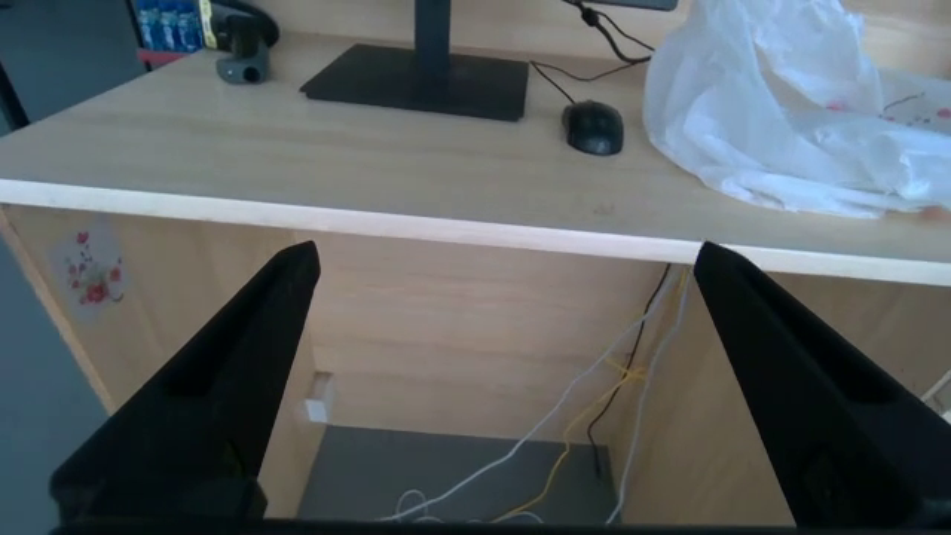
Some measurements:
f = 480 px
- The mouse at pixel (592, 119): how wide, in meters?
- 0.050m
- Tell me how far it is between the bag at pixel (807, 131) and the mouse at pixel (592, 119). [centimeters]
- 15.9cm
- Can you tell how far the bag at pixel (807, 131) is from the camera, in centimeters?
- 33.2cm
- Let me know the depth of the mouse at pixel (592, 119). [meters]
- 0.415m
